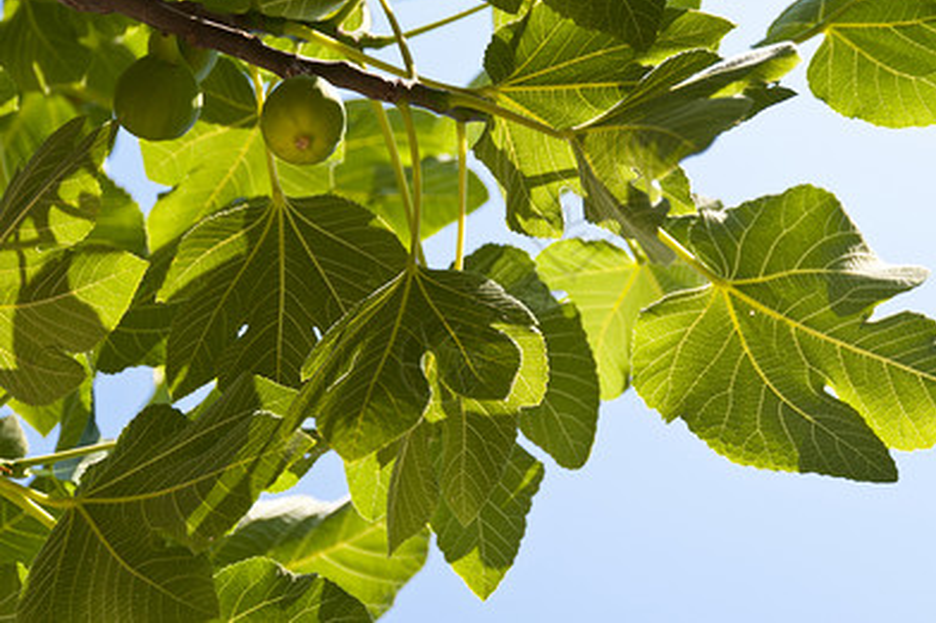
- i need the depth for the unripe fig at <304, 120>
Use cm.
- 82.8 cm
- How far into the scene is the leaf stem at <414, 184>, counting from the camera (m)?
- 0.858 m
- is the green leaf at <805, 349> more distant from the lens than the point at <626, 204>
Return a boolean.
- true
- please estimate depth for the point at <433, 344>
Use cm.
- 81.7 cm
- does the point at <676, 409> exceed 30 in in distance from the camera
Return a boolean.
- true
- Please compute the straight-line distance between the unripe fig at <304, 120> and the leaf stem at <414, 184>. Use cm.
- 6.0 cm
